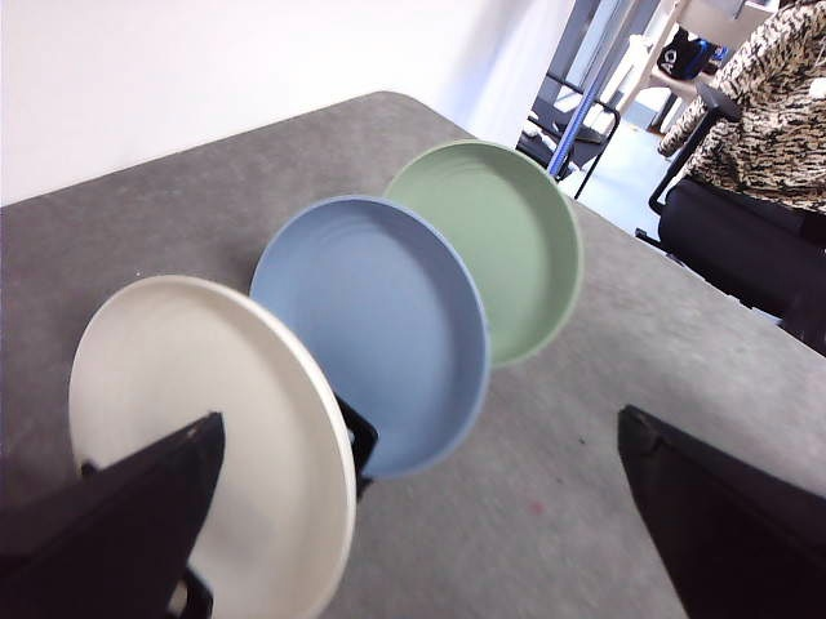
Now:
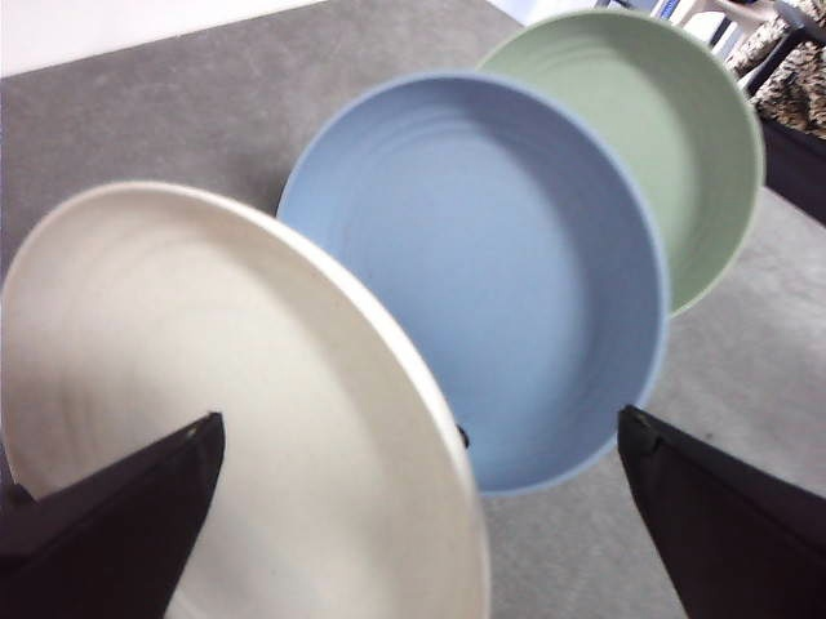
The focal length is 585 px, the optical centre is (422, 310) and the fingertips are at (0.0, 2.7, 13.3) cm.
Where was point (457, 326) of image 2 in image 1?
[371, 360]
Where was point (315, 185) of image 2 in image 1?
[277, 266]
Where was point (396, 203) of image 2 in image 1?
[332, 276]
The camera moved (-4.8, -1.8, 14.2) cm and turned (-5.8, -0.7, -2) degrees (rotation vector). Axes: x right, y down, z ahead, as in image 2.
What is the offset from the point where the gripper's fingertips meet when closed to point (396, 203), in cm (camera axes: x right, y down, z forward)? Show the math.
Match in image 1: (332, 276)
Lens distortion: small
Corrected for the turn = (332, 276) rotated by (5.8, 0.7, 2) degrees = (341, 213)
Parallax in x = 341 - 396 = -55 px
Pixels from centre = 341 - 422 = -81 px
Depth = (focal length * move right - pixels from centre * move ahead) / parallax = (585 * (-4.8) - (-81) * 14.2) / (-55) = (-2808 - (-1150.2)) / (-55) = -1657.8 / (-55) = 30.1 cm
Right of the camera = (x - centre x) * depth / focal length = (396 - 422) * 30.1 / 585 = -1.3 cm
Down from the camera = (y - centre y) * depth / focal length = (203 - 310) * 30.1 / 585 = -5.5 cm
From the fingertips = (right, down, depth) - fingertips = (-1.3, -5.5, 30.1) - (0.0, 2.7, 13.3) = (-1.3, -8.2, 16.8) cm
Between the fingers? no
